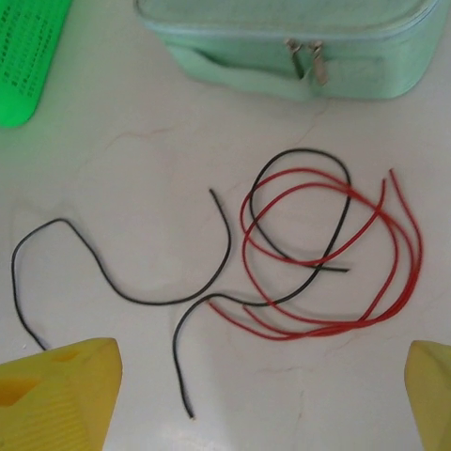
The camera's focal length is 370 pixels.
Centering the tool tip on the mint-green zipped pouch at pixel <288, 38> calls for a sideways translation of 0.7 inches right.
In the gripper's camera frame, the direction toward the mint-green zipped pouch at pixel <288, 38> is up.
The approach depth from the fingertips to the mint-green zipped pouch at pixel <288, 38> is about 8.8 inches.
